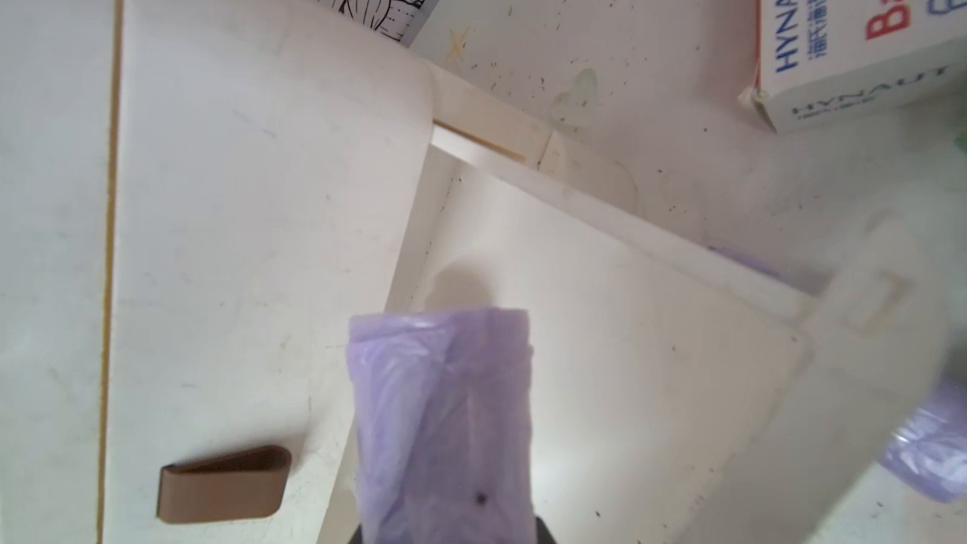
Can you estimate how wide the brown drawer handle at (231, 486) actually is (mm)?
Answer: 22 millimeters
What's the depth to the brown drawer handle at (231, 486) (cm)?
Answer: 13.3 centimeters
